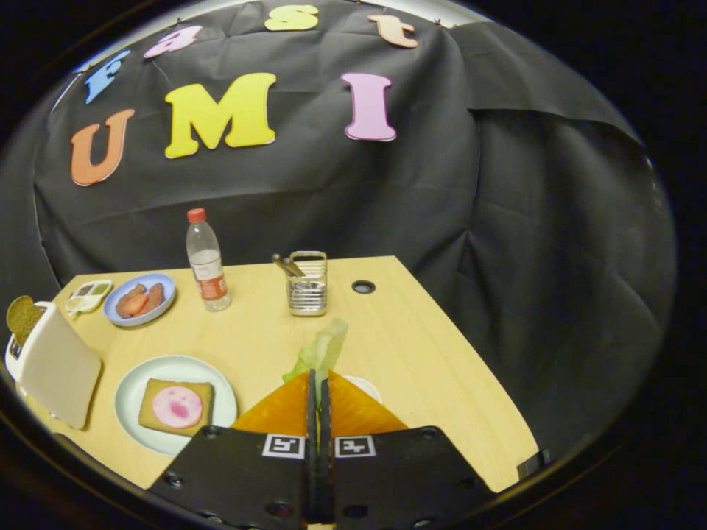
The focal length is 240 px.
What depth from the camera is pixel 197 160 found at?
532 mm

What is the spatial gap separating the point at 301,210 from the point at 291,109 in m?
0.386

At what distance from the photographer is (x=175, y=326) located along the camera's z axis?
0.355 meters

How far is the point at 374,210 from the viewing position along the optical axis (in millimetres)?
795

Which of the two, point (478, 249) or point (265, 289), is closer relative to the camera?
point (265, 289)

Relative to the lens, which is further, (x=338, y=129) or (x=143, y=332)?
(x=338, y=129)

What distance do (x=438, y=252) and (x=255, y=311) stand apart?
2.393ft

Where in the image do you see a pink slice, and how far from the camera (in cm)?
[178,406], 17.9 cm

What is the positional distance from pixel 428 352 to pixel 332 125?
72.9 centimetres

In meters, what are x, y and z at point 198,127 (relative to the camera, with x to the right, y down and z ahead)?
(-0.450, -0.489, 0.477)

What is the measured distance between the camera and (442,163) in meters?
0.725

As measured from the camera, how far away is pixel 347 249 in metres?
0.840

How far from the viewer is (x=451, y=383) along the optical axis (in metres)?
0.301

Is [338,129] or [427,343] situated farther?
[338,129]

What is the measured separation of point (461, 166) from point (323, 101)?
53.1 centimetres

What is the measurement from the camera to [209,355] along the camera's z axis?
0.309 m

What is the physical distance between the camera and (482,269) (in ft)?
2.586

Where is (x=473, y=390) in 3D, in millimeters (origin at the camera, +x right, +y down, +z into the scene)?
(193, 218, 281)
